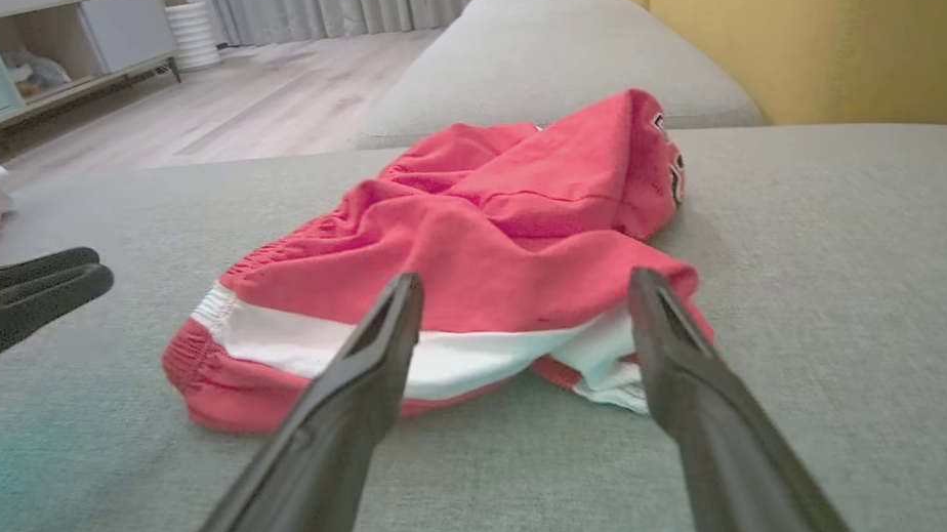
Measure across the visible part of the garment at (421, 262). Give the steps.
True size ≈ 18.6 cm
Opposite edges: (227, 272), (656, 250)
Size in pixels = √((656 - 227)² + (272 - 250)²) = 430 px
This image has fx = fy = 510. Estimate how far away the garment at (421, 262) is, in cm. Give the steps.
Distance = focal length × true size / size in pixels = 510 × 18.6 / 430 = 22.1 cm
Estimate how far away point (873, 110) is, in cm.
55.9
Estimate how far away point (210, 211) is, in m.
0.383
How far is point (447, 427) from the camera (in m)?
0.206
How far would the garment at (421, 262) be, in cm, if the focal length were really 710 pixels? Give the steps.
Distance = focal length × true size / size in pixels = 710 × 18.6 / 430 = 30.7 cm
